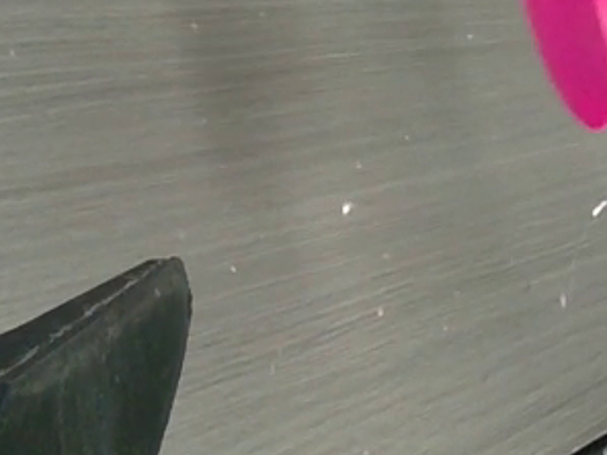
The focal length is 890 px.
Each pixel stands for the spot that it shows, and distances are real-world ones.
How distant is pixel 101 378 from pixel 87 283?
0.316 meters

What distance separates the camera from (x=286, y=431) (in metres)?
0.469

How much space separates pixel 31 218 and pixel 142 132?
0.227ft

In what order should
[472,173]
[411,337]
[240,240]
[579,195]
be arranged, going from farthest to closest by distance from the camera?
1. [579,195]
2. [472,173]
3. [411,337]
4. [240,240]

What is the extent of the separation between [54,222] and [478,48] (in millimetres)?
315

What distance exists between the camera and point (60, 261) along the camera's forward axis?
1.391 feet

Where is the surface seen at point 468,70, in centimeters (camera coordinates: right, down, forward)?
(11.3, -10.7, 59.2)

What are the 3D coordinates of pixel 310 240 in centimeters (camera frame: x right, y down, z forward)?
(0.6, 0.7, 49.8)

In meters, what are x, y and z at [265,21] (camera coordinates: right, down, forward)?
(-0.020, -0.117, 0.508)

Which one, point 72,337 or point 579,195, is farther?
point 579,195

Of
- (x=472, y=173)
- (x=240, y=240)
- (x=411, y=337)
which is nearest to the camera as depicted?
(x=240, y=240)

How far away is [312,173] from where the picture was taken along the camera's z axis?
1.661 feet

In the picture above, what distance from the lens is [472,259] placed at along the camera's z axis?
561 mm

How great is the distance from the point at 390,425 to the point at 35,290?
0.672 feet

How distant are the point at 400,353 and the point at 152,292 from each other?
0.392 meters

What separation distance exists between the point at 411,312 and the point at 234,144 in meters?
0.144

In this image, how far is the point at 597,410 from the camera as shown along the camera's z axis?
1.961 ft

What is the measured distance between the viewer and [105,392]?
122mm

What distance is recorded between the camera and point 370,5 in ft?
1.821

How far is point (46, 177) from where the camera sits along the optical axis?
42.8 centimetres

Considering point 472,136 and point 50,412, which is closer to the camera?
point 50,412

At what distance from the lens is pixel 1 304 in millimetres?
408
